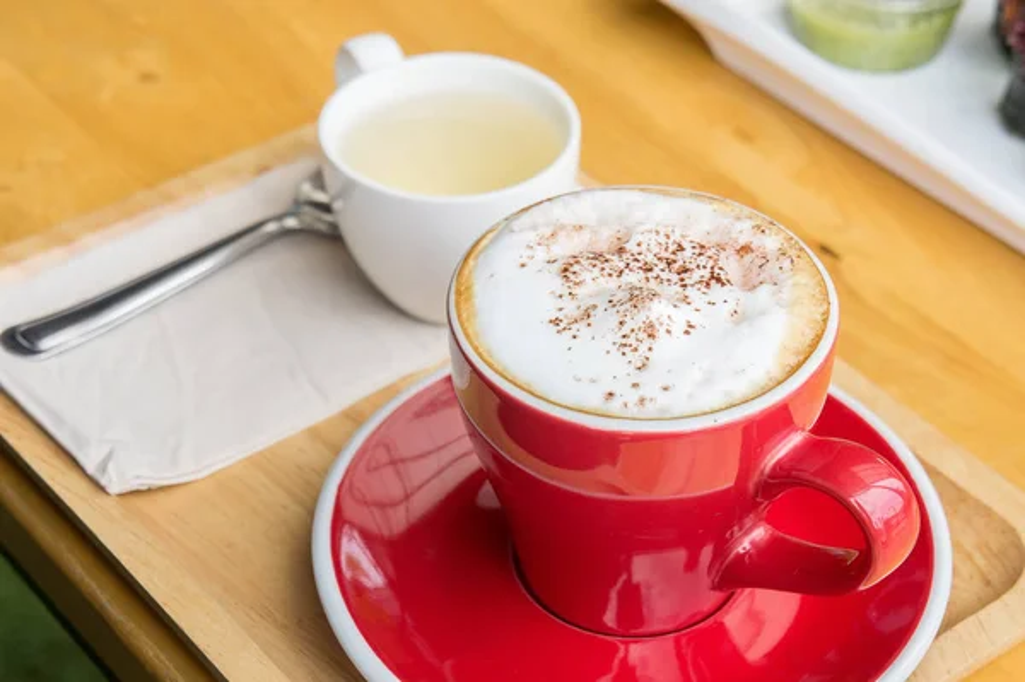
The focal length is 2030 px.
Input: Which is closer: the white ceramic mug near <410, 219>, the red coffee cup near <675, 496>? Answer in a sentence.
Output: The red coffee cup is closest.
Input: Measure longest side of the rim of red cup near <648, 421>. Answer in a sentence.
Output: I'd say 84 millimeters.
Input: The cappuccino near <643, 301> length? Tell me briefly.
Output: Around 87 millimeters, longest side.
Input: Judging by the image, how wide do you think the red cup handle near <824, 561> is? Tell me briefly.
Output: The red cup handle near <824, 561>: about 37 millimeters.
